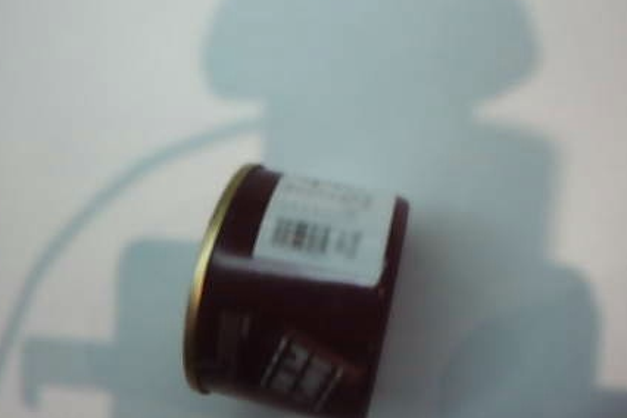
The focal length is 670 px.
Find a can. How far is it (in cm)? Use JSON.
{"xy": [295, 273], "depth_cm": 12.5}
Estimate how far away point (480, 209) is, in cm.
16.9
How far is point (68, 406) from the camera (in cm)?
19.5
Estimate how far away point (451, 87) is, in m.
0.17
